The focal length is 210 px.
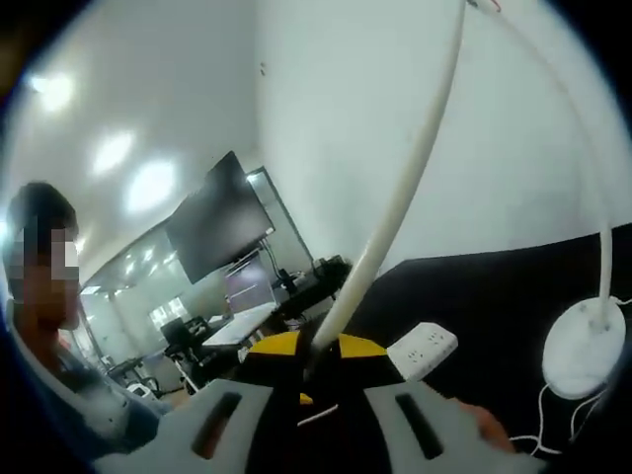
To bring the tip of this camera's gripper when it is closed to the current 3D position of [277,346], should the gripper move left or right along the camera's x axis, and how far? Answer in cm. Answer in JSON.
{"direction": "left", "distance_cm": 3.1}

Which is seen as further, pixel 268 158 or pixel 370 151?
pixel 268 158

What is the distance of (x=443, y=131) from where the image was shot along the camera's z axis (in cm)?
42.0

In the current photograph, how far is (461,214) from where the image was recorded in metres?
0.499

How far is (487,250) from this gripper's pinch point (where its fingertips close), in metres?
0.572

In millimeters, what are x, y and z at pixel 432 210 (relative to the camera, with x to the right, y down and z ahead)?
(374, -93, 609)

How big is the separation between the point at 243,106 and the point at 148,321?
3.791 m

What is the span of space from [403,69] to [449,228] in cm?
50.1

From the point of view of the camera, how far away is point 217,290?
2.862 m

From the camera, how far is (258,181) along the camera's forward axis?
2.979 meters

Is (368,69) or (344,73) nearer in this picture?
(368,69)

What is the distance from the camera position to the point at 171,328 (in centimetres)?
212.8

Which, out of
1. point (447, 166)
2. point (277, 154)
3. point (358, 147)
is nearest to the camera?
point (447, 166)

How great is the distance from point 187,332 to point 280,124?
265.0 cm

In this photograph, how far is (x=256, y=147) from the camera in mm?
2290

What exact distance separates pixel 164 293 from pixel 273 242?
2187mm

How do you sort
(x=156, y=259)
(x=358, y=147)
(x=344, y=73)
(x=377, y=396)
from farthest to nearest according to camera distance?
(x=156, y=259) > (x=358, y=147) > (x=344, y=73) > (x=377, y=396)

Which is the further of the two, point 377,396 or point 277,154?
point 277,154

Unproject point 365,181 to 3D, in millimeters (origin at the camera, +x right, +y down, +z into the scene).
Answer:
(212, -257, 886)

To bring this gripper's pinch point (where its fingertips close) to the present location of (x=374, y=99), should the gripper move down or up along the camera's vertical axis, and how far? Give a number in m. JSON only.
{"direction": "up", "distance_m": 0.523}

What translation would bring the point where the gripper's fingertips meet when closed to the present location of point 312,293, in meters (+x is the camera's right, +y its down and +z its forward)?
(-0.055, 0.387, 1.522)

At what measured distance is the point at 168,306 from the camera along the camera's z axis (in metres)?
2.767

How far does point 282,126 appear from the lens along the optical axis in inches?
54.64

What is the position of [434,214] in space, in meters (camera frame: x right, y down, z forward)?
(0.383, -0.080, 0.606)

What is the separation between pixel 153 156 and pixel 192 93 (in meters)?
0.829

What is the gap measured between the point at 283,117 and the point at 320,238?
1152 mm

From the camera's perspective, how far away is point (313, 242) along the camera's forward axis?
2.305m
